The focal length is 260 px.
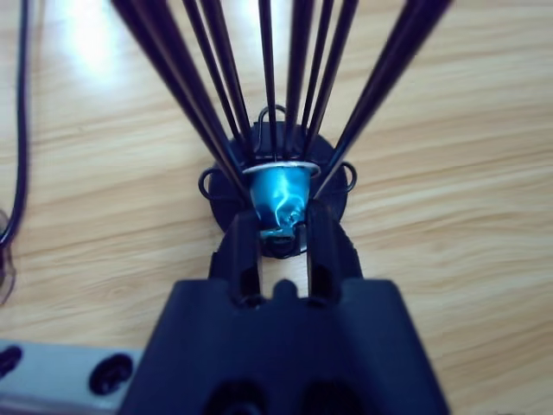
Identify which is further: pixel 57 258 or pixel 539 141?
pixel 539 141

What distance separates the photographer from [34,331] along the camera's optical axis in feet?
0.622

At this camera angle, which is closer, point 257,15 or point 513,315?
point 513,315

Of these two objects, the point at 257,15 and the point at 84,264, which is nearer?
the point at 84,264

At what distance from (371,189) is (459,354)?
14.5 centimetres

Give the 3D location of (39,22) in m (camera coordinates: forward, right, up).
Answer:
(0.222, -0.226, 0.182)

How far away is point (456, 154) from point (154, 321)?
0.918 feet

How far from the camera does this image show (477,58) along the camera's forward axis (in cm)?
23.0

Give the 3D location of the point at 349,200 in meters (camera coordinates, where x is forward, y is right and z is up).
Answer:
(0.210, 0.054, 0.016)

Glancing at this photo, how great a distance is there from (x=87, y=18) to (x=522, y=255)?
1.414ft

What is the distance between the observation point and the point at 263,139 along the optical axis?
7.86 inches

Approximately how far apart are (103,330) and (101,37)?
248 millimetres

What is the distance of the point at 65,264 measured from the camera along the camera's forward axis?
19.7 cm

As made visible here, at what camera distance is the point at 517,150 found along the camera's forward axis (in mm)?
221

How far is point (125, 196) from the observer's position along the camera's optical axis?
205mm

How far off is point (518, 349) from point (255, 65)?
0.320 m

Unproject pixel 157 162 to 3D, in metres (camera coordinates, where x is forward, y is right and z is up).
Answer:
(0.209, -0.103, 0.047)

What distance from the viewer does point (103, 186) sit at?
0.674 ft

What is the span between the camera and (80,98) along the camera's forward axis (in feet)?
0.701

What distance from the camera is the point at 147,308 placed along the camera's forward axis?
195mm

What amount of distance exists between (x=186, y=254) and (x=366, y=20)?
0.852ft
